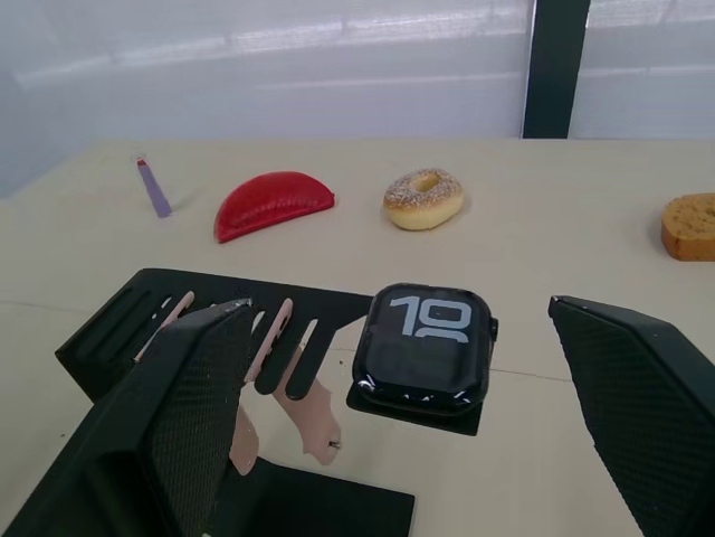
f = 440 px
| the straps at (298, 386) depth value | 12.6 centimeters |
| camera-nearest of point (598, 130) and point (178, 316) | point (178, 316) |
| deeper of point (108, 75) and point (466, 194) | point (108, 75) |
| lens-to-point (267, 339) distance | 13.4 centimeters |
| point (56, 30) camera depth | 84.2 centimeters |
